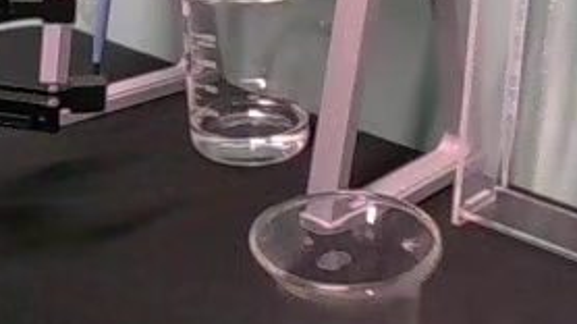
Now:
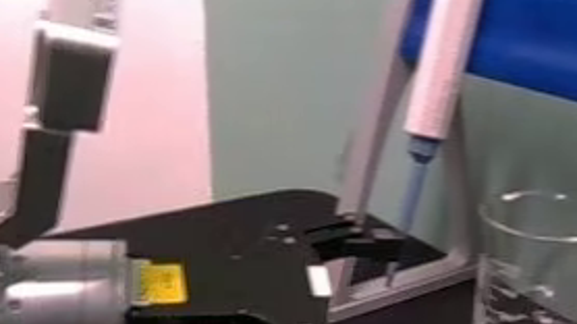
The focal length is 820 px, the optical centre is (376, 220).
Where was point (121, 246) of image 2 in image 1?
out of view
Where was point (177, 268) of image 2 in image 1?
out of view
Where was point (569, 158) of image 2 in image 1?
out of view
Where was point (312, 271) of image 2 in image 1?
out of view
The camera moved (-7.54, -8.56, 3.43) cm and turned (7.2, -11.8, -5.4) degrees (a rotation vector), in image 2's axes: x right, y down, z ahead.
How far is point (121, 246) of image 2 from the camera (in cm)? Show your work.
Same point in image 1: out of view, so can't triangulate
Estimated depth ≈ 38.3 cm
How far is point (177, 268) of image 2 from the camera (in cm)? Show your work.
Same point in image 1: out of view, so can't triangulate
Estimated depth ≈ 39.4 cm
